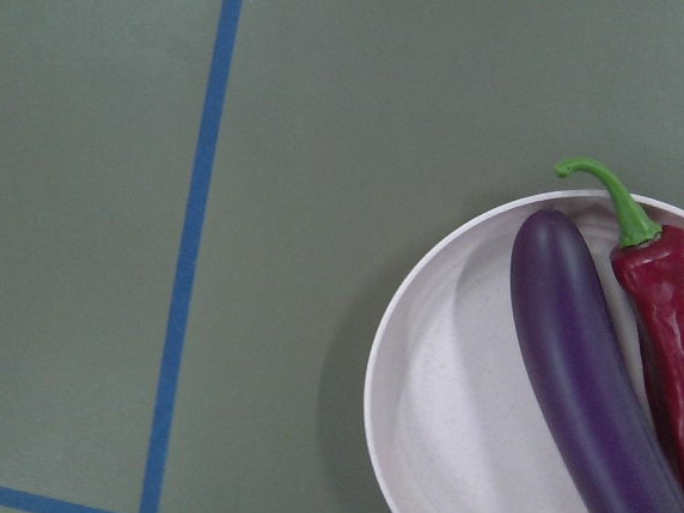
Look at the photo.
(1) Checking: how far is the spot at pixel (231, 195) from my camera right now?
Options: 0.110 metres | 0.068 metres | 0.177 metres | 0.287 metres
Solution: 0.287 metres
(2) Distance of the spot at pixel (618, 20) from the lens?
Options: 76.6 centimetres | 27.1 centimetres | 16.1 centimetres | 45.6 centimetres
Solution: 27.1 centimetres
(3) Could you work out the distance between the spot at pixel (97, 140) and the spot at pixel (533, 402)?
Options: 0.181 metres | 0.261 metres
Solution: 0.261 metres
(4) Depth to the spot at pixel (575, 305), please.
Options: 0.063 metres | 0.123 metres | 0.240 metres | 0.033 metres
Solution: 0.240 metres
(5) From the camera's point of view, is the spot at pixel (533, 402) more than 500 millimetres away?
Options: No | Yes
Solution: No
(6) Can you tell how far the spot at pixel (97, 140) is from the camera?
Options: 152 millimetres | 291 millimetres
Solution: 291 millimetres
